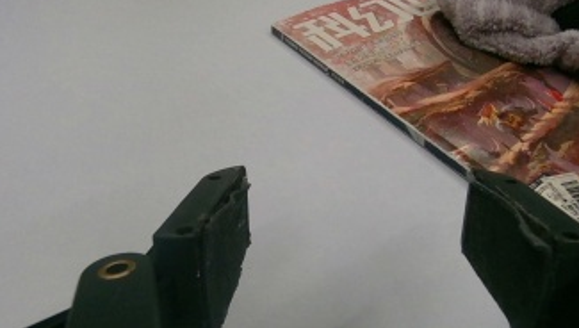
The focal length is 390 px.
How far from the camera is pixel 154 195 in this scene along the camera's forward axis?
175mm

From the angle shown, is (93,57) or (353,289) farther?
(93,57)

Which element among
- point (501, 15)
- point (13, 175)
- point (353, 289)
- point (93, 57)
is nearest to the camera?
point (353, 289)

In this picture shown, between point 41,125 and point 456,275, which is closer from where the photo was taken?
point 456,275

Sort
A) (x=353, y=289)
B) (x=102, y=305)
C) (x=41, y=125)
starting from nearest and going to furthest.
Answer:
(x=102, y=305) < (x=353, y=289) < (x=41, y=125)

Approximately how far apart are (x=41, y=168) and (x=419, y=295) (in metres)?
0.18

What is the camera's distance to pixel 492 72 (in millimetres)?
225

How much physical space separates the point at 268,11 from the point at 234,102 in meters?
0.11

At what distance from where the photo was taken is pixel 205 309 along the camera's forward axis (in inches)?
2.99

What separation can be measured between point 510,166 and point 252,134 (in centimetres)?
12.6

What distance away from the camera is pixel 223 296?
0.09 metres

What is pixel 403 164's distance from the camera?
184 mm

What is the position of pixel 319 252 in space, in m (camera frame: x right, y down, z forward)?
(0.012, 0.035, 0.152)

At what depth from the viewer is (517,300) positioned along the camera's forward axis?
7.2cm

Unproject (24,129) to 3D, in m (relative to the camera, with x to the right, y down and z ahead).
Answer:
(-0.135, -0.018, 0.207)

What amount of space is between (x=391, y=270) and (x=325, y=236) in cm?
2.9

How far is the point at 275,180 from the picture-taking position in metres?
0.18

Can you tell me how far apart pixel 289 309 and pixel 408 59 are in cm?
17.0

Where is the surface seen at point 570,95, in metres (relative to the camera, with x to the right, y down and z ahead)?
(0.161, -0.039, 0.209)

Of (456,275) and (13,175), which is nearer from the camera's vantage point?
(456,275)

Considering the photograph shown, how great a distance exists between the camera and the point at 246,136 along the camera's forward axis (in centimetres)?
20.0

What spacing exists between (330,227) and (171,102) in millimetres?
119

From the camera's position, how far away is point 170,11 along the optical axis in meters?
0.30
